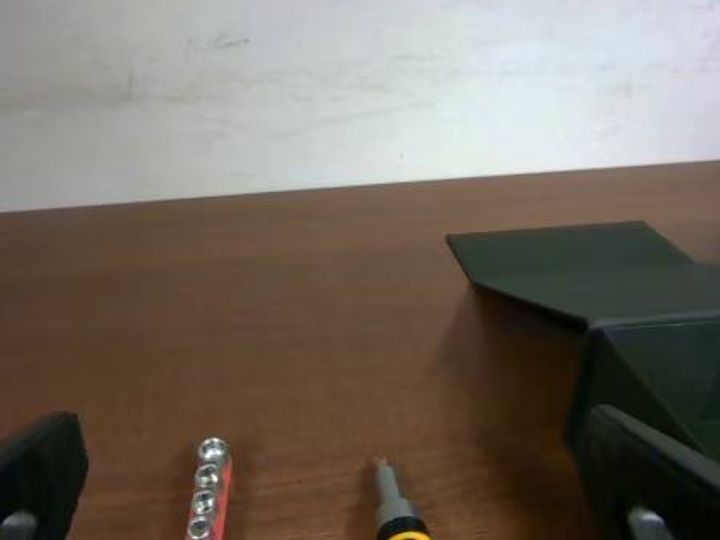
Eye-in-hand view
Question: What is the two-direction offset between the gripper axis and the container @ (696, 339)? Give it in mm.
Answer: 193 mm to the right, 91 mm down

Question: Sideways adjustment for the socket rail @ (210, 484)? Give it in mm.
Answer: 60 mm to the left

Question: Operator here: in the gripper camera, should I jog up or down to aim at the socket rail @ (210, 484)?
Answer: Down

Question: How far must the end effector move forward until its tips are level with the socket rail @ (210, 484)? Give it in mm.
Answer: Approximately 108 mm

